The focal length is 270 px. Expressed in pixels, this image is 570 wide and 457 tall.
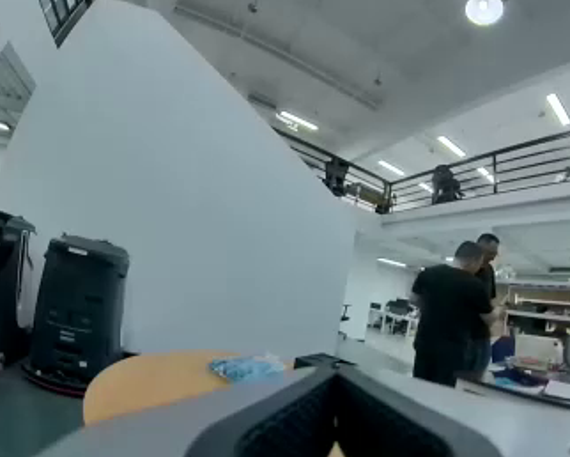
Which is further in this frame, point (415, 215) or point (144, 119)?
point (415, 215)

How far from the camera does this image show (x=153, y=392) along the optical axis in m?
0.641

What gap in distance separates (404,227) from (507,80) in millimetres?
3272

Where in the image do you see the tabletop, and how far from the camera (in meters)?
(154, 378), 0.728 meters

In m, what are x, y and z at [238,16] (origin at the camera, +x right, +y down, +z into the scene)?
(-1.100, -4.207, 4.647)

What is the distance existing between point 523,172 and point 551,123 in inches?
87.20

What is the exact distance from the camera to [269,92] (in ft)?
21.796

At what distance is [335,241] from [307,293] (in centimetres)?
71.2

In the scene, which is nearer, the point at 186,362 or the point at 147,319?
the point at 186,362

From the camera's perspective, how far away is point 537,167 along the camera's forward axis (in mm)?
3297

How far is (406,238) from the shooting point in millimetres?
5139

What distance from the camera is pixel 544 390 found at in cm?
82.4

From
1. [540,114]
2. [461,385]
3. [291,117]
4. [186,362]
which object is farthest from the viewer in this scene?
[291,117]

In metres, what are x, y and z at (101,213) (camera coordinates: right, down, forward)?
(-1.583, -0.134, 2.167)

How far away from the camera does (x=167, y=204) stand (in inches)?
94.41

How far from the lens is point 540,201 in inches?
92.94

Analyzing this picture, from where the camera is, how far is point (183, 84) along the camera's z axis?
2519 millimetres

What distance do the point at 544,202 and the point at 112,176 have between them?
4.700 m
